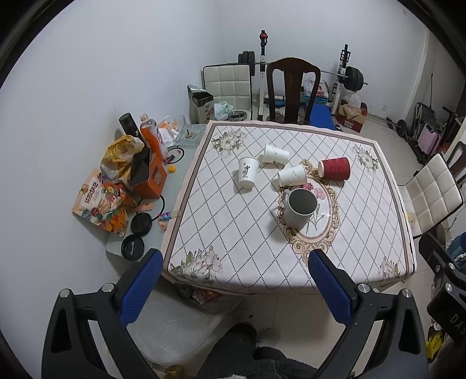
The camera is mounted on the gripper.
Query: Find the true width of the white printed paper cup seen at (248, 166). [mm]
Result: I'd put it at 58 mm.
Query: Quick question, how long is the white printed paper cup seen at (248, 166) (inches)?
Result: 4.0 in, roughly.
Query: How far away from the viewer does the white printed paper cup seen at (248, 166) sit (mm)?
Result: Approximately 567 mm.
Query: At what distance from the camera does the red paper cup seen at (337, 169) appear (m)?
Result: That's 0.536 m.
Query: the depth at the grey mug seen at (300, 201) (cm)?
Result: The depth is 46.6 cm.
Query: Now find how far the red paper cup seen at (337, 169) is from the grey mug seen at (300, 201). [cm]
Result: I'd say 21.7 cm.
